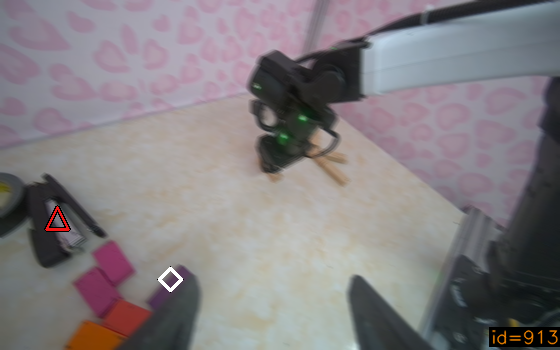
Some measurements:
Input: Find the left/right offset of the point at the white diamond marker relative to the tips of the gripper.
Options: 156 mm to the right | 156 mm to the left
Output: 156 mm to the left
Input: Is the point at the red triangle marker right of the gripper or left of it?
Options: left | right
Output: left
